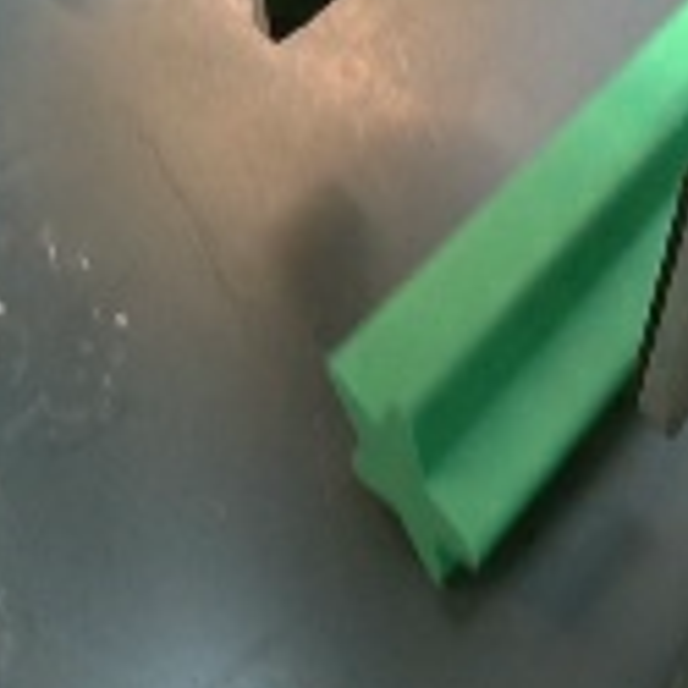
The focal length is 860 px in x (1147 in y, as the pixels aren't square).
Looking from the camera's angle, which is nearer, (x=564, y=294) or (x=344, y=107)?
(x=564, y=294)

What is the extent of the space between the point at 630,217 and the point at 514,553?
0.05 meters

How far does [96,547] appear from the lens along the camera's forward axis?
153 mm

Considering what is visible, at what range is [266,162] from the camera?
18.6cm

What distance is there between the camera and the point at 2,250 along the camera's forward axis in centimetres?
17.9

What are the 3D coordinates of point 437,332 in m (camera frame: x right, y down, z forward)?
(0.015, -0.001, 0.137)

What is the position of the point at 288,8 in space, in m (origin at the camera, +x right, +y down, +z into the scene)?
(-0.011, -0.052, 0.178)

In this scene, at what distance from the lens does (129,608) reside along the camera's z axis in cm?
14.9

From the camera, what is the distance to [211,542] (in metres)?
0.15

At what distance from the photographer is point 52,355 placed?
16.9 centimetres

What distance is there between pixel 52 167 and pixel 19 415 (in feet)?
0.14

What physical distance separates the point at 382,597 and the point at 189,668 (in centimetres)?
3.3

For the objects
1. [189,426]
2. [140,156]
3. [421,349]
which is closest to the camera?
[421,349]

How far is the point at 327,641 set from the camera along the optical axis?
145mm

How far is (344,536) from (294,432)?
0.059ft

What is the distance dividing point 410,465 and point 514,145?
76 millimetres

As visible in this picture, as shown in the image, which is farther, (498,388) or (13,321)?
(13,321)

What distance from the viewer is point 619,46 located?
19.7cm

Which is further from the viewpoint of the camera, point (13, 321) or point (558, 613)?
point (13, 321)

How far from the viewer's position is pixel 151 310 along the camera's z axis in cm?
17.2

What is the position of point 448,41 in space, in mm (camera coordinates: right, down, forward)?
(25, -53, 199)

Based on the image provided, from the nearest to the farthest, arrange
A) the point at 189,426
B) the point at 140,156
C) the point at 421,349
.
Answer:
the point at 421,349
the point at 189,426
the point at 140,156

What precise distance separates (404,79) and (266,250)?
0.151 ft
